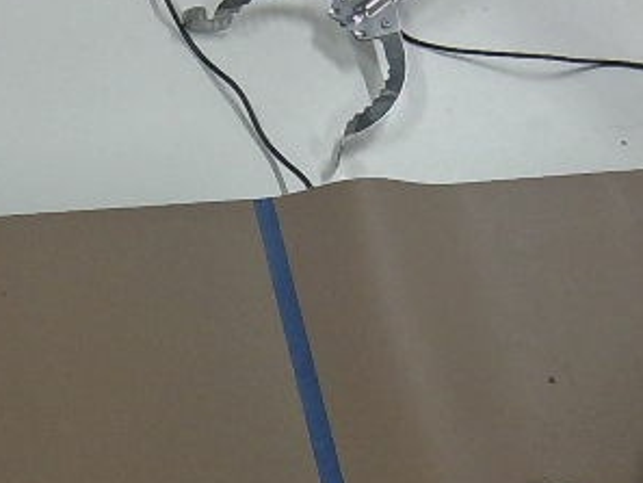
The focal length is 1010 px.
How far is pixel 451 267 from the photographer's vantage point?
19.98 inches

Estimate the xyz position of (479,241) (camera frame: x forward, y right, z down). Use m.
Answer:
(0.520, 0.081, 0.000)

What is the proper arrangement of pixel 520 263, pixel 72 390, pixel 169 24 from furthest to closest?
pixel 169 24 → pixel 520 263 → pixel 72 390

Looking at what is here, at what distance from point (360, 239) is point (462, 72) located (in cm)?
27.0

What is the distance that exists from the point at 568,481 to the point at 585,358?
67 mm

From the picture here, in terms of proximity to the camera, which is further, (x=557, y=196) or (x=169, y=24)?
(x=169, y=24)

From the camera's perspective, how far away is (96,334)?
0.444 m

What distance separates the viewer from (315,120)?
674mm

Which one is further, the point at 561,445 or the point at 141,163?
the point at 141,163

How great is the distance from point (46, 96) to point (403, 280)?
27.6 cm

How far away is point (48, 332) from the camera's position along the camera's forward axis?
1.441 feet

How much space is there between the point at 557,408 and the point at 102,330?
0.709 feet

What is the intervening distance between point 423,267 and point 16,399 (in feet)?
0.674

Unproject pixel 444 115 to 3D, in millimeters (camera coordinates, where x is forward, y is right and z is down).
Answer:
(704, 85, -86)

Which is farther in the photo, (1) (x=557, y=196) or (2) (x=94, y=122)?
(2) (x=94, y=122)

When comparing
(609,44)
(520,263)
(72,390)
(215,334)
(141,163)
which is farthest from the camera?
(609,44)

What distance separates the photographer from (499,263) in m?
0.515

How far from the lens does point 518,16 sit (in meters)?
0.775

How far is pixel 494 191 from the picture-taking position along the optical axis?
21.24 inches

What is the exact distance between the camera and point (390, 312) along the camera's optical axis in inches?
19.07

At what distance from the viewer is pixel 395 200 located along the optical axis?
51.8cm

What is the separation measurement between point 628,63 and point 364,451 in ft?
1.484

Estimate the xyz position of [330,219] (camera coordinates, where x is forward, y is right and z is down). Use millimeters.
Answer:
(503, 4, -11)
